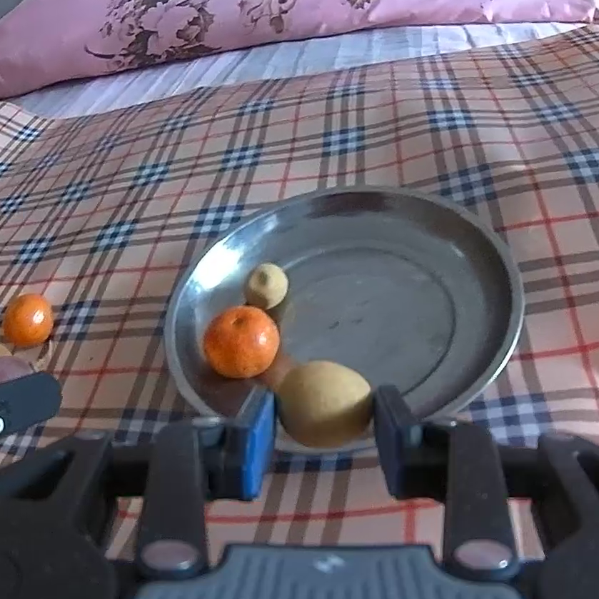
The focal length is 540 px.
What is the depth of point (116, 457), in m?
0.087
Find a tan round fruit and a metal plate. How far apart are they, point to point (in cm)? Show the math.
Tan round fruit: pixel (325, 400), depth ~ 13.3 cm
Metal plate: pixel (404, 290), depth ~ 34.0 cm
Difference in the image plane ~ 5.3 cm
Depth difference = 34.0 - 13.3 = 20.7 cm
Distance = sqrt(difference in the image plane**2 + depth difference**2) = sqrt(5.3**2 + 20.7**2) = 21.4 cm
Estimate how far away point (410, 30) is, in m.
0.775
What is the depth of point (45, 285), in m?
0.411
